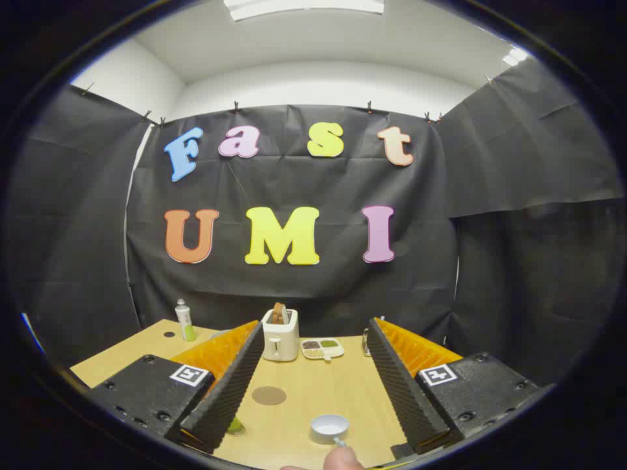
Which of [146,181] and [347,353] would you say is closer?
[347,353]

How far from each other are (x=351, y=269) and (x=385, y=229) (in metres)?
0.270

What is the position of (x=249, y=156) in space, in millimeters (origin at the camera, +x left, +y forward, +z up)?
(326, 963, 453)

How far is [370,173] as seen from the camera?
0.983 meters

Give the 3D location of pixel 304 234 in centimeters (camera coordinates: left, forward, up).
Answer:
(4.3, 94.6, 0.5)

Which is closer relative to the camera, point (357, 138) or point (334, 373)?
point (334, 373)

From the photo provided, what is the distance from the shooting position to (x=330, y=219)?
3.138 ft

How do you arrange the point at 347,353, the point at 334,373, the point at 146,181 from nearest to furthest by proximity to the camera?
the point at 334,373 → the point at 347,353 → the point at 146,181

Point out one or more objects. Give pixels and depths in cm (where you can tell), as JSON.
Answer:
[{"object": "white toaster", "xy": [280, 335], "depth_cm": 58.4}, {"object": "small white cup", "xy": [330, 427]}, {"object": "round brown coaster", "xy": [269, 395]}, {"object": "pale wooden counter", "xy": [313, 385], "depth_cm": 44.7}]

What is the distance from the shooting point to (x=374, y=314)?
2.993 feet

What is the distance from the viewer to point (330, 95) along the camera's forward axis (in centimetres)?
103.0

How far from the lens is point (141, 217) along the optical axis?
86.4 centimetres

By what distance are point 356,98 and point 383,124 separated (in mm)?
275

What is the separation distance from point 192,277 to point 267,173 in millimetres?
683

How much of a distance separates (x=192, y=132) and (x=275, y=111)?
1.699 feet

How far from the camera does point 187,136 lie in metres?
0.943

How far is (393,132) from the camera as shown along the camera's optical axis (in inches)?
39.41

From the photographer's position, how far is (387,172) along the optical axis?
0.994 m
